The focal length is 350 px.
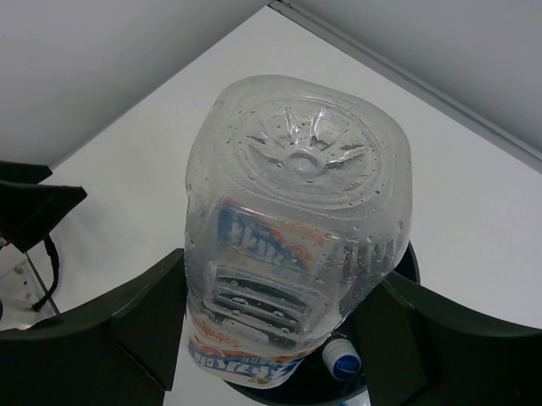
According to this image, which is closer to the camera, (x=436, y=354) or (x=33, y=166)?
(x=436, y=354)

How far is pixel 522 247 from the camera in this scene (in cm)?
49.2

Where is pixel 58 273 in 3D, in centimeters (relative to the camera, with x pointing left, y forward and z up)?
(36.1, 59.2, -11.9)

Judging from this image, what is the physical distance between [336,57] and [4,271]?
28.57 inches

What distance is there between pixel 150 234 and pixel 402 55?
57.5 cm

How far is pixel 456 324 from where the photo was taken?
68mm

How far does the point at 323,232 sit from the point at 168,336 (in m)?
0.059

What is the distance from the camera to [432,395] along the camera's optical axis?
0.226ft

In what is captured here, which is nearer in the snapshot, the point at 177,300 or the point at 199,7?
the point at 177,300

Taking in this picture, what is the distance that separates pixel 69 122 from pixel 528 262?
89.7 centimetres

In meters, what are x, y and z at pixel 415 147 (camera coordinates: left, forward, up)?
(-0.244, 0.588, 0.095)

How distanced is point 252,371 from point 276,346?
2.3 cm

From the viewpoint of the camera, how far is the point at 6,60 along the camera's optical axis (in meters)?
0.622

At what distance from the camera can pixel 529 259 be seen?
1.586 ft

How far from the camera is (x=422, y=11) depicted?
22.68 inches

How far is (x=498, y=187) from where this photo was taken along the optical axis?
0.536m

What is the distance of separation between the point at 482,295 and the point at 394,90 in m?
0.383

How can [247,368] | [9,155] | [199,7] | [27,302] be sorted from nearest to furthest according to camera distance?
[247,368]
[27,302]
[9,155]
[199,7]

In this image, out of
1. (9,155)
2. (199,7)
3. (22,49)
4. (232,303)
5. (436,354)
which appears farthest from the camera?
(199,7)

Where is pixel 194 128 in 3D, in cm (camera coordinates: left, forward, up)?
(14.8, 67.8, 14.4)

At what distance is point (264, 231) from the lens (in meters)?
0.101

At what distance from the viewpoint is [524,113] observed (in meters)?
0.550

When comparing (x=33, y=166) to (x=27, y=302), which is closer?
(x=33, y=166)
